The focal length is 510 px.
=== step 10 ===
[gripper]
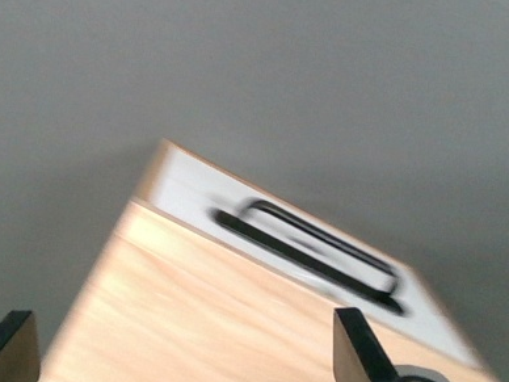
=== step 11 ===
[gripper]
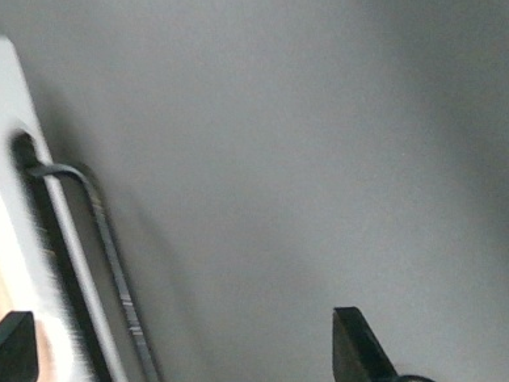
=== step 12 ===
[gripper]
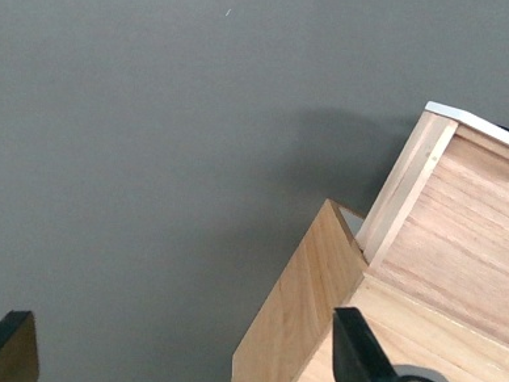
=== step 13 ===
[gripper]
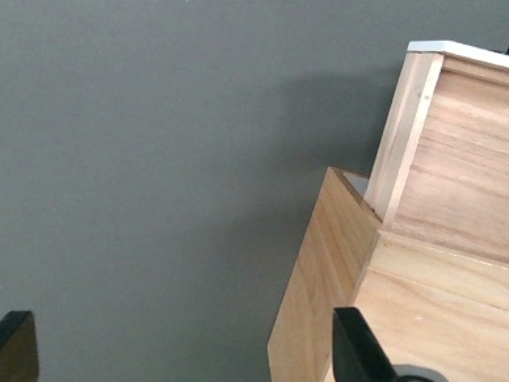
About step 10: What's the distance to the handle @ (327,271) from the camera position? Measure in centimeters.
Around 47.0cm.
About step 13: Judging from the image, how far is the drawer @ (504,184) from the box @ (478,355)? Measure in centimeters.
roughly 16.1cm
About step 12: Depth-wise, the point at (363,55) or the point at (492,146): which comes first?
The point at (492,146) sits closer.
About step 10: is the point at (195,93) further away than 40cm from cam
yep
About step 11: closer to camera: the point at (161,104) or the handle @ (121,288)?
The handle @ (121,288) is nearer.
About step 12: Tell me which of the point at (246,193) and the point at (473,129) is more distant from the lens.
It's the point at (246,193).
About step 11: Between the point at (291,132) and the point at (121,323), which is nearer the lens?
the point at (121,323)
